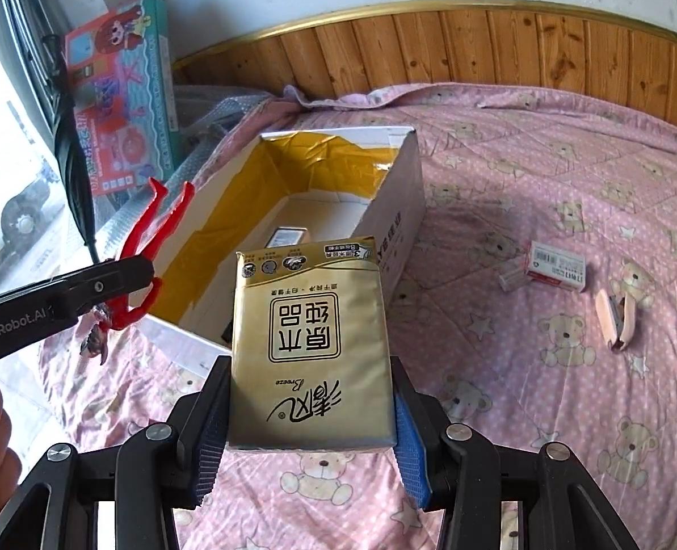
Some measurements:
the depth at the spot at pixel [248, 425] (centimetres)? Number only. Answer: 9.6
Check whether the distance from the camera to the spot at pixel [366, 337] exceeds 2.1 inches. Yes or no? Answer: yes
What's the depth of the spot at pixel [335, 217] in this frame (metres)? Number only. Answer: 0.483
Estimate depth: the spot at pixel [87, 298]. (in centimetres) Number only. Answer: 12.8
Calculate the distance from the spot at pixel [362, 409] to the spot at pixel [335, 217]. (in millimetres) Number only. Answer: 406
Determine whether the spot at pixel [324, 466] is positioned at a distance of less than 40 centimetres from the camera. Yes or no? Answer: yes
